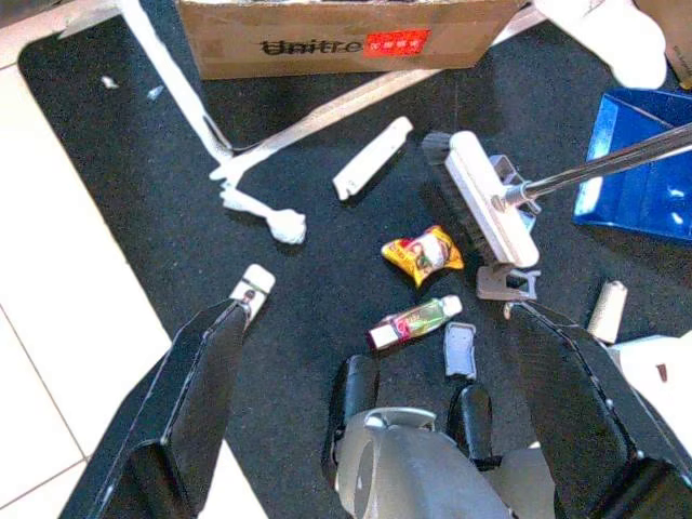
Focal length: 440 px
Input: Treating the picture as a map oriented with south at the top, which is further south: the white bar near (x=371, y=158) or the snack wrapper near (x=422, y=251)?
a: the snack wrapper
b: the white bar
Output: b: the white bar
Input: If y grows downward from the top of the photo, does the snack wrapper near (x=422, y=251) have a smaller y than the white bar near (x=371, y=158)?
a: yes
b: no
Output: b: no
